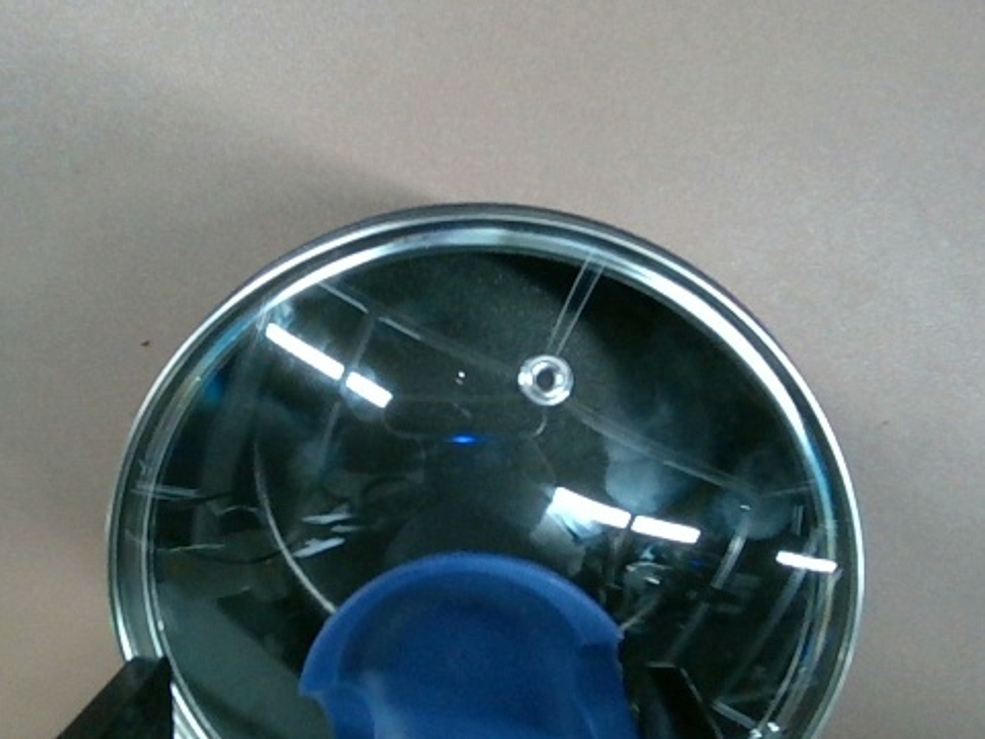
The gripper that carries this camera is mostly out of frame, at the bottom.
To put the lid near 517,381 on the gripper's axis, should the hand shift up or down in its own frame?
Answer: up
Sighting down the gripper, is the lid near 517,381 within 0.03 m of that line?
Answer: no
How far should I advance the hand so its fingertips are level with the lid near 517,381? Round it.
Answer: approx. 6 cm
